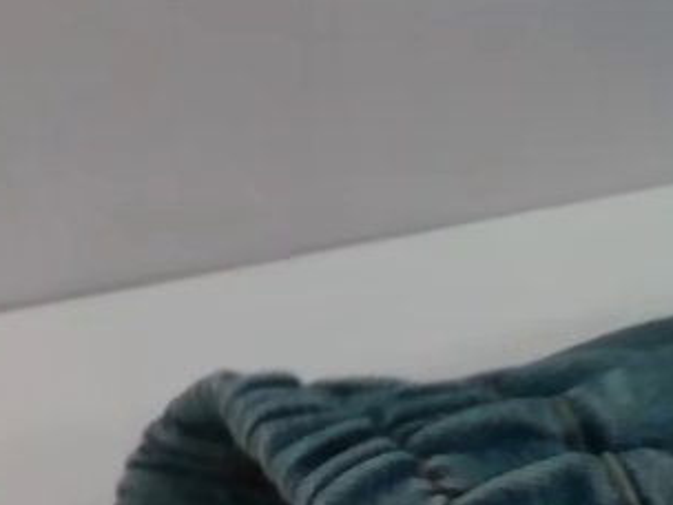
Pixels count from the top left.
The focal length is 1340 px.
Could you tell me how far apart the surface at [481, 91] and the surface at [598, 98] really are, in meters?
I'd say 0.031 meters.
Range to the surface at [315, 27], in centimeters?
Looks like 29.2 centimeters.
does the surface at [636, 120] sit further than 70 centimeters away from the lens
No
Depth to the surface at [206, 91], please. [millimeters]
296 millimeters from the camera.
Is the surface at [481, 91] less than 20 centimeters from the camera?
No
